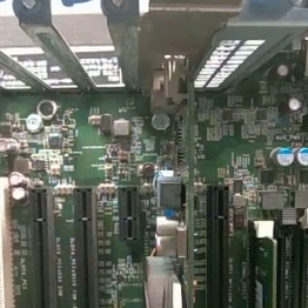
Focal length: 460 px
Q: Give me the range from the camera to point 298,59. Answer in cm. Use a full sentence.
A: The range from the camera to point 298,59 is 20.9 cm.
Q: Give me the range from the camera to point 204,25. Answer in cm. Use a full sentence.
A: The range from the camera to point 204,25 is 11.4 cm.
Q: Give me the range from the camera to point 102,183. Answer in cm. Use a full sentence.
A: The range from the camera to point 102,183 is 21.7 cm.
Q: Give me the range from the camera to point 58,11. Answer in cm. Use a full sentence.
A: The range from the camera to point 58,11 is 10.8 cm.
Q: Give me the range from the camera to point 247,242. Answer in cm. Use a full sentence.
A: The range from the camera to point 247,242 is 21.6 cm.
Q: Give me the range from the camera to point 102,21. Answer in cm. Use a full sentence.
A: The range from the camera to point 102,21 is 11.6 cm.
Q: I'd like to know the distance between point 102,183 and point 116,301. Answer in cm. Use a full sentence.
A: The distance from point 102,183 to point 116,301 is 5.7 cm.
